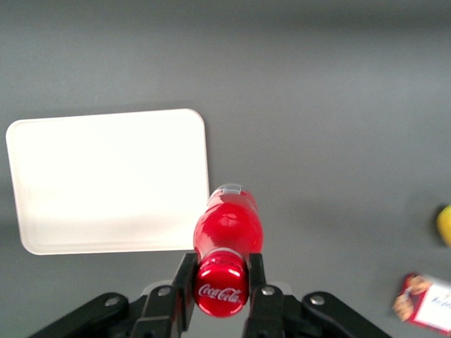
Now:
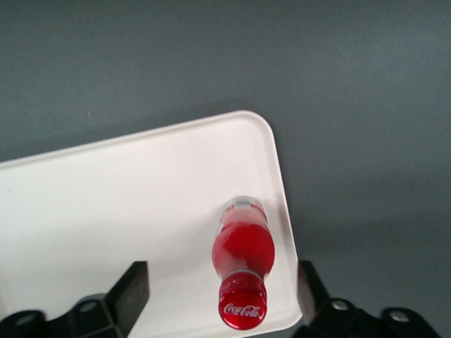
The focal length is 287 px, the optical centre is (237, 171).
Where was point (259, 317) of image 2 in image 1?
moved
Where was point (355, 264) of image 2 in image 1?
hidden
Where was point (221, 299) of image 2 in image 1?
moved
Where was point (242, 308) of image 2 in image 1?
moved
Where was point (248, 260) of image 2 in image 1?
moved
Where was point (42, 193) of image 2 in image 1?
[59, 139]
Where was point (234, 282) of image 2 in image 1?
moved
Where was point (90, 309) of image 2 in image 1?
on the gripper
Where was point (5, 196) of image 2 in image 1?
[38, 137]
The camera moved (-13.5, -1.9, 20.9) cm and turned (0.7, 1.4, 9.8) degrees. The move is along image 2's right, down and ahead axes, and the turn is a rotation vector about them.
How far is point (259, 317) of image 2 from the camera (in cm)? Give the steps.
Match in image 1: it moved, so can't triangulate
Estimated depth: about 15.2 cm
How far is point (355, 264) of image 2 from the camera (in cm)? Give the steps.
Match in image 1: hidden, so can't triangulate
Estimated depth: about 32.4 cm
